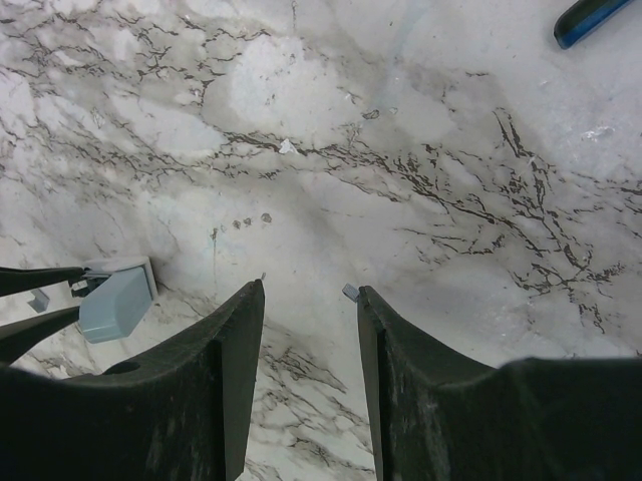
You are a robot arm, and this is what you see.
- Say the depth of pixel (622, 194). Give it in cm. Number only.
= 14.4
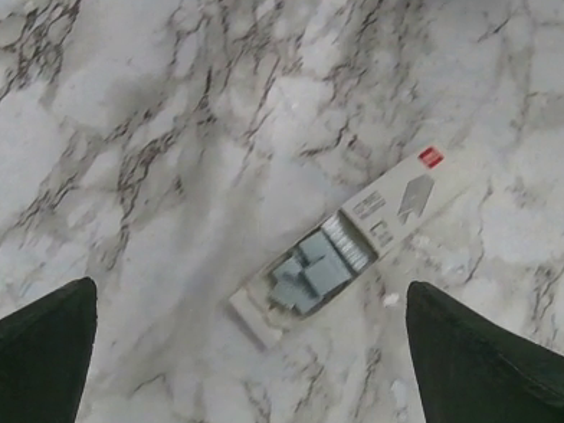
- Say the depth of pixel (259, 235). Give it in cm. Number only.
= 25.8
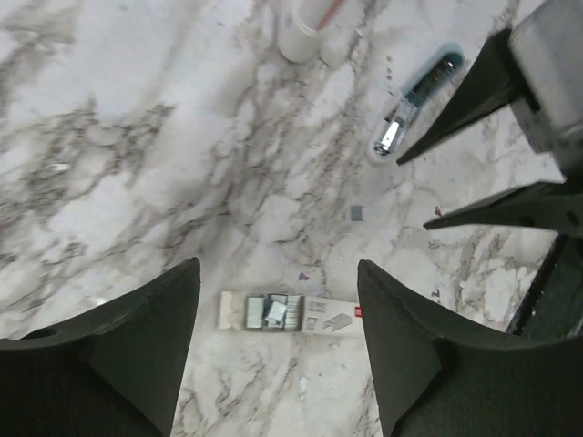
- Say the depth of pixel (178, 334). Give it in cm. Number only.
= 12.1
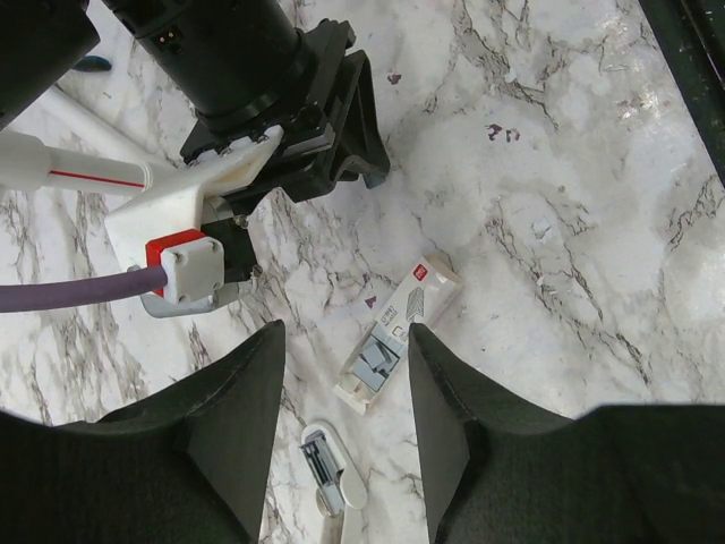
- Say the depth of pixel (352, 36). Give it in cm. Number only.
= 22.2
